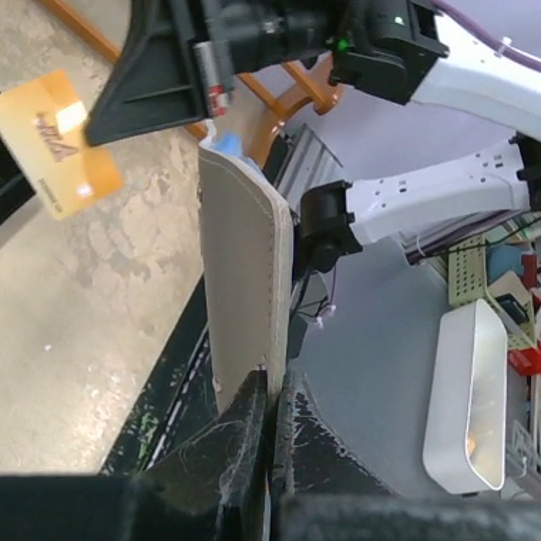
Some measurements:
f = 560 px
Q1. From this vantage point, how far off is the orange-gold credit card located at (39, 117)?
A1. around 13.9 in

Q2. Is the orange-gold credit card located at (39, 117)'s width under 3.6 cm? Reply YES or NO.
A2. NO

